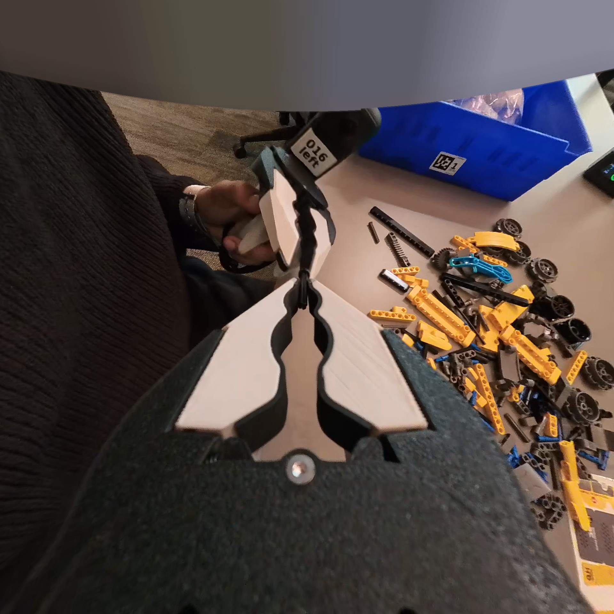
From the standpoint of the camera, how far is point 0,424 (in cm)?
13.4

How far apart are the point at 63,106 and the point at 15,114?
1.27 inches

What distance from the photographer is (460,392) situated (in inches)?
10.65

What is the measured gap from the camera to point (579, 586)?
0.228 meters

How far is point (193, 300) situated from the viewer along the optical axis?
1.195 feet

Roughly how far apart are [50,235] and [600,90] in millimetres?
1367

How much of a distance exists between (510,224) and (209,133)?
156.8 cm

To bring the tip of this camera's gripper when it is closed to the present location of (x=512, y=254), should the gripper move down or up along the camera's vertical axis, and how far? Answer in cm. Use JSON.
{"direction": "up", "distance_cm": 5.8}

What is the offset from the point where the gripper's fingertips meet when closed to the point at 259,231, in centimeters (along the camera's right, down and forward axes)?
(-3.7, -4.5, 5.1)

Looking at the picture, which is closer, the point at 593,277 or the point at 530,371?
the point at 530,371

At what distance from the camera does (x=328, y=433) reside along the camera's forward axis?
0.255 ft

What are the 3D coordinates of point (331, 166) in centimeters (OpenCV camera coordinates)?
(2.5, -14.4, 26.4)

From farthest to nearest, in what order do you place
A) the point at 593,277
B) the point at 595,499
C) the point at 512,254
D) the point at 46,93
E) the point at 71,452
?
1. the point at 593,277
2. the point at 512,254
3. the point at 595,499
4. the point at 71,452
5. the point at 46,93

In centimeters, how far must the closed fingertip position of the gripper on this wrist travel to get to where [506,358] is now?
27.4

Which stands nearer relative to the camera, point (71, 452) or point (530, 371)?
point (71, 452)

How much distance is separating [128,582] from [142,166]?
0.387 metres

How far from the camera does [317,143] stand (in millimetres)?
247

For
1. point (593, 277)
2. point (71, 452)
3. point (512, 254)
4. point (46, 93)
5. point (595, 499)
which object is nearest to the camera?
point (46, 93)

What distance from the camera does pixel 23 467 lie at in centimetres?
14.9

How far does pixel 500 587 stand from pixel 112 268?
0.247m

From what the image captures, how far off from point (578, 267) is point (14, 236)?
61.4 cm

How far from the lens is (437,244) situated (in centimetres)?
35.9

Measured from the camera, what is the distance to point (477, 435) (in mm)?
63

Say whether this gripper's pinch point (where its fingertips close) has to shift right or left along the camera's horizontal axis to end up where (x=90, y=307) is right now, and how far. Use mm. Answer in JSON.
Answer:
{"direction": "left", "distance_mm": 150}

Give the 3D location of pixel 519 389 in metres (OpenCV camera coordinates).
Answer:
(0.234, 0.091, 0.284)

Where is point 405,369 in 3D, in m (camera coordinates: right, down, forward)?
(0.031, 0.019, 0.080)

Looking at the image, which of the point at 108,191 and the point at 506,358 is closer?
the point at 108,191
